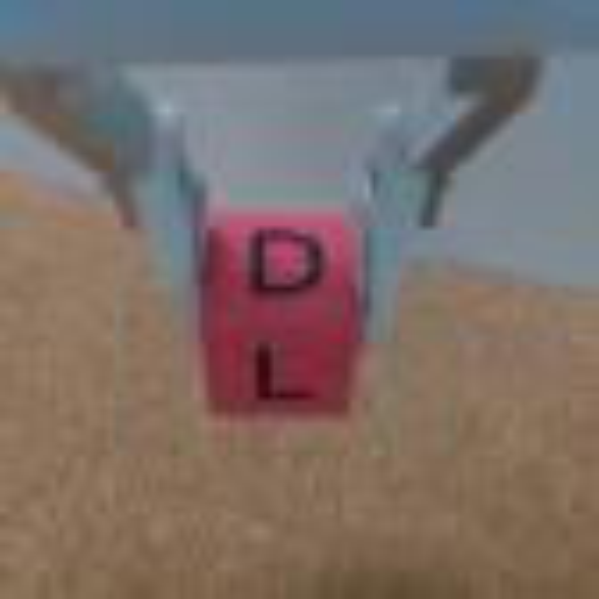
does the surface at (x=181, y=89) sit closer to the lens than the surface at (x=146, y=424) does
Nope.
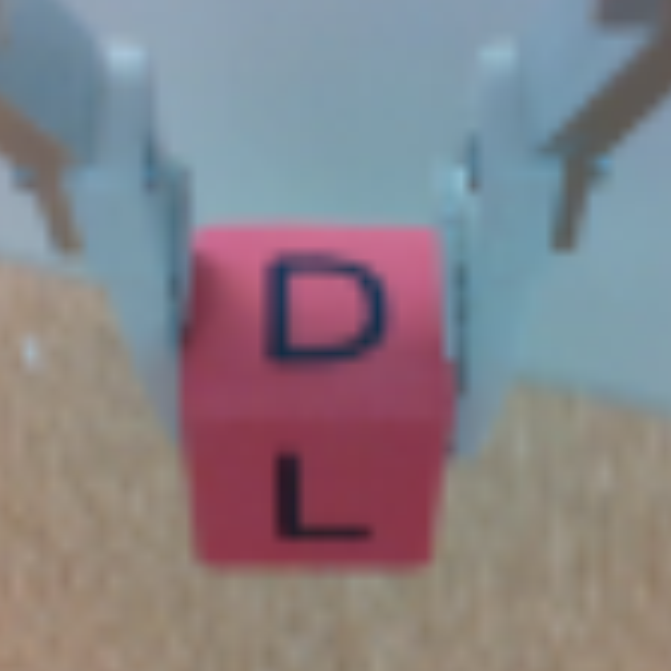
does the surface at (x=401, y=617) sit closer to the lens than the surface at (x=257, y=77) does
Yep.
